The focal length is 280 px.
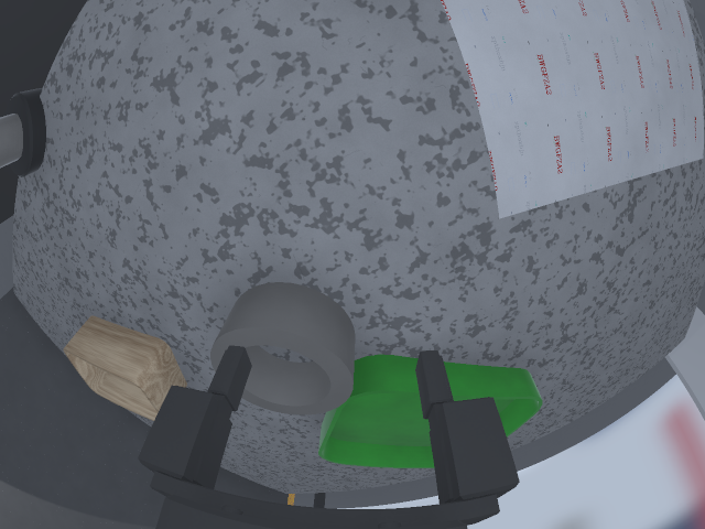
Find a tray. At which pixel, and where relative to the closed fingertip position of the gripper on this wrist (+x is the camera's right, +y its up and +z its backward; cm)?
(400,417), offset (6.5, -14.4, -19.4)

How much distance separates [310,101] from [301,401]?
0.217 metres

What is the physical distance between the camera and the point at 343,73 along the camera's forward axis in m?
0.128

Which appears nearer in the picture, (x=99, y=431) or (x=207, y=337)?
(x=207, y=337)

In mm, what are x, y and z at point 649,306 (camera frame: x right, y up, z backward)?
(377, -54, -208)

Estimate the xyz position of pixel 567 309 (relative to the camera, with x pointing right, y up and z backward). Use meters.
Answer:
(0.203, -0.042, -0.208)

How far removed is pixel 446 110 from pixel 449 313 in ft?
0.487

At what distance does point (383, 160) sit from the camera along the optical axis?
153 millimetres

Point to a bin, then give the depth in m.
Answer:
[126, 363], 0.208 m

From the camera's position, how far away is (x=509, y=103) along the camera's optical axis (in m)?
0.128

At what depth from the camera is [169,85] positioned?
0.413ft

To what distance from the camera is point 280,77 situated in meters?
0.129

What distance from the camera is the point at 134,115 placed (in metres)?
0.133

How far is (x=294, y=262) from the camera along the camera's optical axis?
0.628ft

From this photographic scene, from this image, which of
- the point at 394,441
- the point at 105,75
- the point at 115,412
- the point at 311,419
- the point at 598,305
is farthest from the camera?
the point at 115,412

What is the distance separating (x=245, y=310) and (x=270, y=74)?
14.9 centimetres

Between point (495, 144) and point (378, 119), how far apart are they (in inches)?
2.83

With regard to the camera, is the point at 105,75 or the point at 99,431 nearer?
the point at 105,75

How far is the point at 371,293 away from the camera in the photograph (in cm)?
20.3
